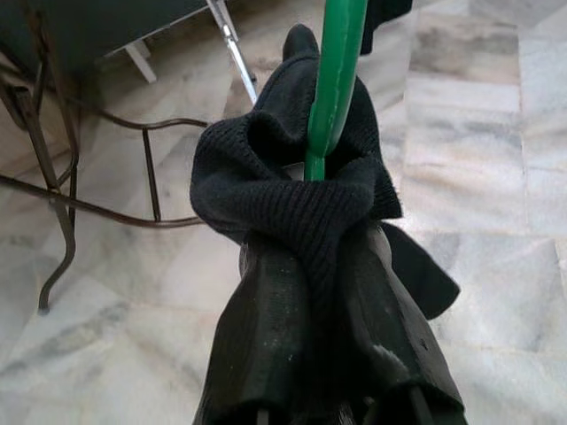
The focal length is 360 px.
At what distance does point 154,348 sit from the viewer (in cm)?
81.6

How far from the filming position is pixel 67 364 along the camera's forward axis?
85.0 centimetres

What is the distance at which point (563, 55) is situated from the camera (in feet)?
3.188

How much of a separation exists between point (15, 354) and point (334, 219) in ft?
3.758

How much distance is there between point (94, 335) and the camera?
2.861 ft

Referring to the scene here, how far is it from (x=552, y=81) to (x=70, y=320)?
141.7 cm

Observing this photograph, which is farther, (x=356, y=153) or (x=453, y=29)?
(x=453, y=29)

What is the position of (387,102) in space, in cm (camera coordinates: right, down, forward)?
(29.7, -33.0, 104.0)

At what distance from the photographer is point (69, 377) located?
2.731ft

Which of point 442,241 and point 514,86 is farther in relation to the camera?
point 514,86

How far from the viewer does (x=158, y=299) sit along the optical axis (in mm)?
878

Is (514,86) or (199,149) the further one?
(514,86)

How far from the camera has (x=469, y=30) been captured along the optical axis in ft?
3.648

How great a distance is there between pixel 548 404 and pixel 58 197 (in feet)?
3.200

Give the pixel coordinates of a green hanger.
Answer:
(334, 83)

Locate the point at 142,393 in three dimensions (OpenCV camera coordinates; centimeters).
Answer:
(-31.6, 39.2, 77.4)

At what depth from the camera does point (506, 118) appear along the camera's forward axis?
915 mm

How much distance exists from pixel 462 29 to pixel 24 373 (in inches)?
62.02
